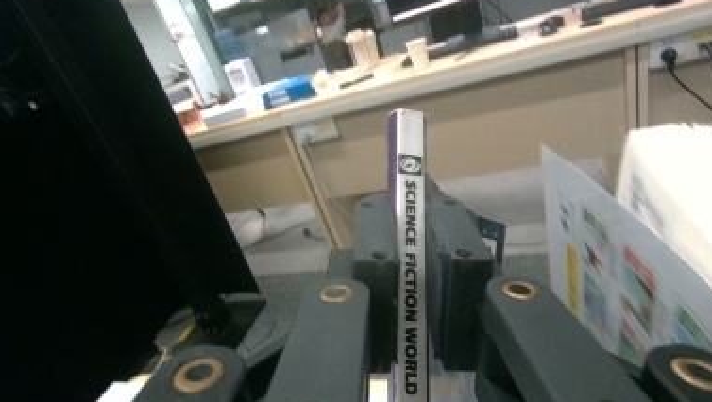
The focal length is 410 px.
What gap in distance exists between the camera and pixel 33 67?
3.967 feet

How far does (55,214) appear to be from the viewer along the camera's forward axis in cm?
130.6

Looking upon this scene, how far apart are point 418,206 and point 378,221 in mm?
11

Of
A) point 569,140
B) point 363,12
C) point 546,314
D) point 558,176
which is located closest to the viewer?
point 546,314

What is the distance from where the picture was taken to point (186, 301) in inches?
68.28

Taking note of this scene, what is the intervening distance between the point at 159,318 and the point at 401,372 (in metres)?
1.78

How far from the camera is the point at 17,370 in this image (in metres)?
1.19

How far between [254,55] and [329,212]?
3446 millimetres

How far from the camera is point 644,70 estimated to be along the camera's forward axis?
1.16 meters

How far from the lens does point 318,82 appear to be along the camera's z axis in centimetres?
168.7

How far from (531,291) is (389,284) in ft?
0.08

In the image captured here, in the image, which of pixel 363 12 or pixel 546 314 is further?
pixel 363 12

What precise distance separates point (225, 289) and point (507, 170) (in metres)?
1.16

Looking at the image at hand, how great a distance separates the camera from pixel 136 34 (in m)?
1.22

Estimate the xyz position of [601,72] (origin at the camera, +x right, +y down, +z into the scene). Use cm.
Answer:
(73.0, -38.2, 118.9)

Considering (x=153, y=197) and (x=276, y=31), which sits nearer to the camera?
(x=153, y=197)

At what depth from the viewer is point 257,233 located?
2.38 meters

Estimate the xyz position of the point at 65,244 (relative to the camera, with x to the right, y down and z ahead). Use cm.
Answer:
(-92.6, 13.8, 132.8)

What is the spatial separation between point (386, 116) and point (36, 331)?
1.27 metres

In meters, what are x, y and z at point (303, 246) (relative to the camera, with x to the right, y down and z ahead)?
(-0.263, 0.227, 2.071)

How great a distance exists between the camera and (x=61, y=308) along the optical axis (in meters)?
1.31

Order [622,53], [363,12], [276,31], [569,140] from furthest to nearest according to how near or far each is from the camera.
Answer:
[276,31]
[363,12]
[569,140]
[622,53]
